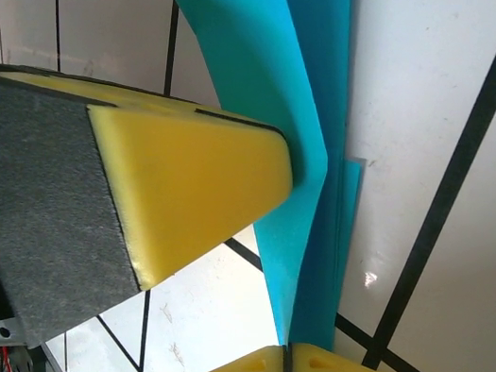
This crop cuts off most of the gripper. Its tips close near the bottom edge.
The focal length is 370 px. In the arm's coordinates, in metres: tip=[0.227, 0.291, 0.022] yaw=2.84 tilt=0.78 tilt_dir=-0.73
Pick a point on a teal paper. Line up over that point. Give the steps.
Teal paper: at (246, 34)
Where the gripper would land: (320, 346)
Gap right in the picture ≈ -0.012 m
Gap up in the picture ≈ 0.081 m
Picture right, in the arm's axes = (cos(yaw), sin(yaw)) = (cos(2.84), sin(2.84)) = (-0.955, 0.297)
Picture up, in the arm's axes = (-sin(yaw), cos(yaw)) = (-0.297, -0.955)
Move = gap right × picture right + gap up × picture up = -0.012 × (-0.955, 0.297) + 0.081 × (-0.297, -0.955) = (-0.013, -0.081) m
New position = tip + move = (0.227, 0.291) + (-0.013, -0.081) = (0.214, 0.210) m
Length of the move = √((-0.013)² + (-0.081)²) = 0.082 m
Lined up already (within 0.02 m)? 0.082 ≥ 0.02, so no
